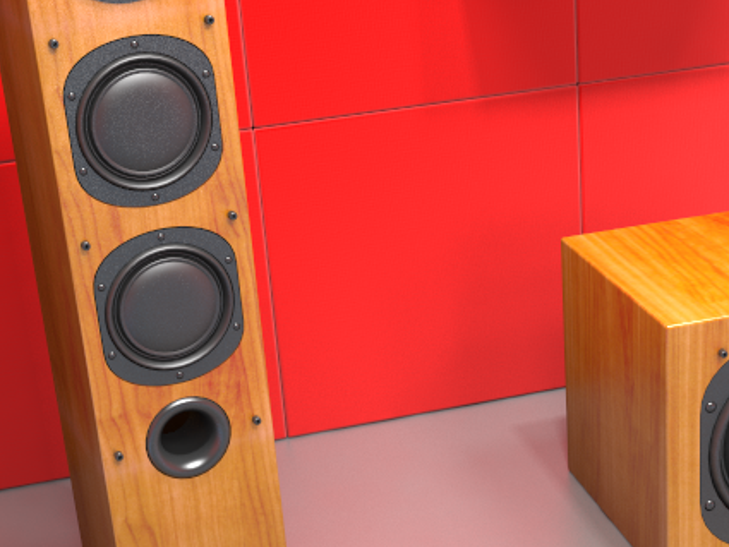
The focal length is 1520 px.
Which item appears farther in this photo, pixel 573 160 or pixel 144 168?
pixel 573 160

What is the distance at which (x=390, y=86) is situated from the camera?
2.24m

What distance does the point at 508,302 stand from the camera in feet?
7.86

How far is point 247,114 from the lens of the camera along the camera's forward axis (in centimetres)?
220

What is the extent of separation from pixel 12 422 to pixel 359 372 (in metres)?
0.53

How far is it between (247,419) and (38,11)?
0.52m

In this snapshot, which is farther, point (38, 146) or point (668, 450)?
point (668, 450)

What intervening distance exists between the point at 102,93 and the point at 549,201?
0.96m

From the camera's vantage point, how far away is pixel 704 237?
6.70ft

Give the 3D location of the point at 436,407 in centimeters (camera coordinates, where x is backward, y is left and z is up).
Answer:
(-243, -12, -21)

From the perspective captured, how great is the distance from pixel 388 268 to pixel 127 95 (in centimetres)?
81

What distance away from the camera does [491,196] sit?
7.65ft

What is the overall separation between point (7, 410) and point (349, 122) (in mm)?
659

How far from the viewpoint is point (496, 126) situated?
2.29 meters

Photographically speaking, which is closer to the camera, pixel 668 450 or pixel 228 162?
pixel 228 162

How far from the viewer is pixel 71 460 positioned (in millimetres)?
1901

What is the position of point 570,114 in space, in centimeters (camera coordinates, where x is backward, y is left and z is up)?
(-232, -31, 24)

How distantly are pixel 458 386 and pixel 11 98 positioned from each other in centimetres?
96

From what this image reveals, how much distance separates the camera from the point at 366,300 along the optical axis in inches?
92.0

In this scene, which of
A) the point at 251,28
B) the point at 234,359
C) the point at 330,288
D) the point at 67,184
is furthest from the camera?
the point at 330,288

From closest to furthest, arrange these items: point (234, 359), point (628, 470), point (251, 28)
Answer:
point (234, 359), point (628, 470), point (251, 28)

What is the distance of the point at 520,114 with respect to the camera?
2.30 m

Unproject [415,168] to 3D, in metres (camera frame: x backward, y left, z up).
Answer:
(-2.29, -0.08, 0.16)
